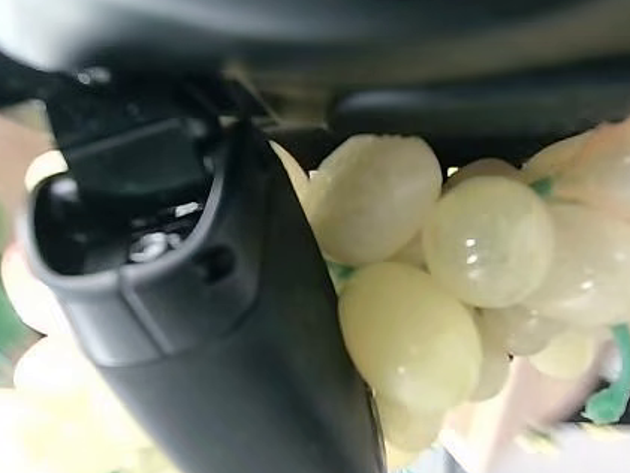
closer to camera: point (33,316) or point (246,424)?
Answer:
The closer one is point (246,424).
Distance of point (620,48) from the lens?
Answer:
I'd estimate 46 millimetres.
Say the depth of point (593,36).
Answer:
Roughly 45 millimetres.
